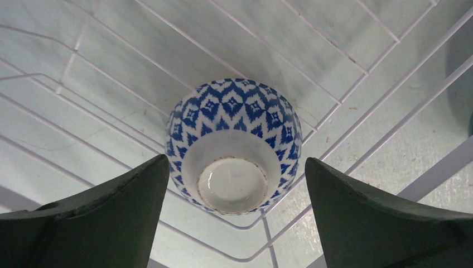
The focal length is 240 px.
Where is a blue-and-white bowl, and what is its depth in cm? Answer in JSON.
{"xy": [233, 140], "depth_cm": 15.5}
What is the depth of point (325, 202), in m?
0.114
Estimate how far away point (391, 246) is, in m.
0.067
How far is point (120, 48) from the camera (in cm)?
20.2
